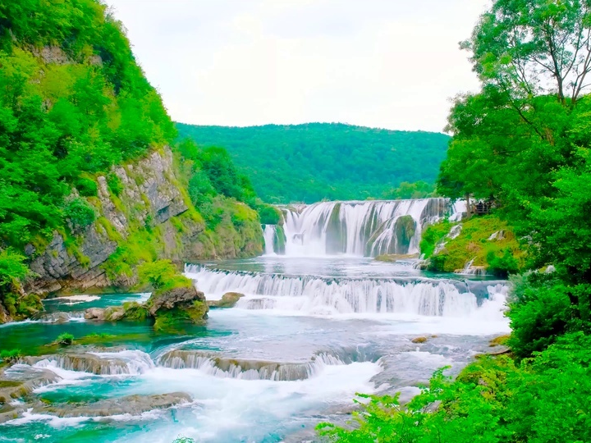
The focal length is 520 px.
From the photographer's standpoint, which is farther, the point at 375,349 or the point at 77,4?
the point at 77,4

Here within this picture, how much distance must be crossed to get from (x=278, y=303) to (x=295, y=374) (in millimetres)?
10808

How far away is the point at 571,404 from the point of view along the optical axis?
530 cm

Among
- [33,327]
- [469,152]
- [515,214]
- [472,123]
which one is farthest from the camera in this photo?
[469,152]

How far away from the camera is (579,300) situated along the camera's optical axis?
356 inches

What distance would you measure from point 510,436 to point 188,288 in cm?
1618

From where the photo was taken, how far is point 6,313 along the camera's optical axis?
1975 cm

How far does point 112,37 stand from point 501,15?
3194 cm

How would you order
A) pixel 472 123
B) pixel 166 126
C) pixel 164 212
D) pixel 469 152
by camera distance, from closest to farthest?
1. pixel 472 123
2. pixel 469 152
3. pixel 164 212
4. pixel 166 126

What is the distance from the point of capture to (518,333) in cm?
1048

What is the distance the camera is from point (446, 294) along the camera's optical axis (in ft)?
73.0

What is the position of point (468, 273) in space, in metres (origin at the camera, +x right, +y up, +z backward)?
(9.34, -2.83, -28.44)

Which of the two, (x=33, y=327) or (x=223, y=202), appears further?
(x=223, y=202)

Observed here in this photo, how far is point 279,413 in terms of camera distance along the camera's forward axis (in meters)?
11.3

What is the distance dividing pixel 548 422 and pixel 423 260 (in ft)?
92.8

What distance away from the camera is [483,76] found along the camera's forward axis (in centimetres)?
1764

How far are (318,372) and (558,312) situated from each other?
6.60 meters

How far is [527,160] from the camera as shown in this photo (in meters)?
12.4

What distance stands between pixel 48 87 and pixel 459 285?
25425 millimetres

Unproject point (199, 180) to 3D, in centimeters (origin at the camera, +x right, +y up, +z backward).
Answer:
(-854, 366, -4567)

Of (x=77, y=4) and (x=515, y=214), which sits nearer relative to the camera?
(x=515, y=214)

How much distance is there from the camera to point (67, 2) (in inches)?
1406

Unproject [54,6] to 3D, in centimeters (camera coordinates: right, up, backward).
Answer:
(-1615, 1438, -3434)
